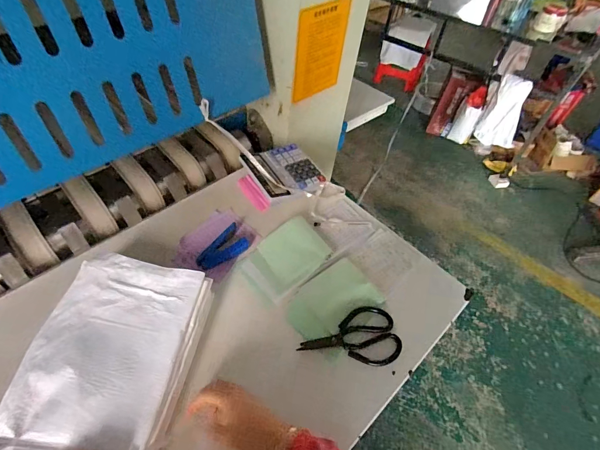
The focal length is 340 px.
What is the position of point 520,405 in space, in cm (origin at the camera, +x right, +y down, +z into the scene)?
(85.0, 70.0, 137.2)

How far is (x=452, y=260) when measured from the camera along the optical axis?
70.69 inches

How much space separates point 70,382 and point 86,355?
0.125 feet

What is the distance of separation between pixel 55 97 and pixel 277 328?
0.51m

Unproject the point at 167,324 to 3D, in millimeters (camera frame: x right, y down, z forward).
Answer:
(-203, 152, 506)

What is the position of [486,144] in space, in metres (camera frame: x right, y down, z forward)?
(1.164, -0.505, 2.210)

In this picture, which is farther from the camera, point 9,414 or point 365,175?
point 365,175

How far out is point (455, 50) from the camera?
7.344 ft

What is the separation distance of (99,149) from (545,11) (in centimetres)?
234.6

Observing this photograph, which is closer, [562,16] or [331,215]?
[331,215]

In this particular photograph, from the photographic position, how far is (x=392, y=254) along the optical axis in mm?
706

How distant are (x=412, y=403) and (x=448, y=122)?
1.77 meters

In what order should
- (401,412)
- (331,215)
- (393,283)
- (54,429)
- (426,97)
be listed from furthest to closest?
(426,97), (401,412), (331,215), (393,283), (54,429)

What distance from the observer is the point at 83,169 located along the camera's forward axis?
22.23 inches

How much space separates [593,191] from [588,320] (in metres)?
1.02

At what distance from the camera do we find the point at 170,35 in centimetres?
57.8

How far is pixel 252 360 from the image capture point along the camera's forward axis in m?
0.56

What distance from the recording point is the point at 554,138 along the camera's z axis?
7.383 ft

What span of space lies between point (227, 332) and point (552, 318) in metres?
1.66

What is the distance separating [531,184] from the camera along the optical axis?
86.54 inches

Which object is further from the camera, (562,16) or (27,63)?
(562,16)

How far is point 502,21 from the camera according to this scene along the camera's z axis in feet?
6.58

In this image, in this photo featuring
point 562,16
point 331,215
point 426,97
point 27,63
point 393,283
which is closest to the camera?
point 27,63
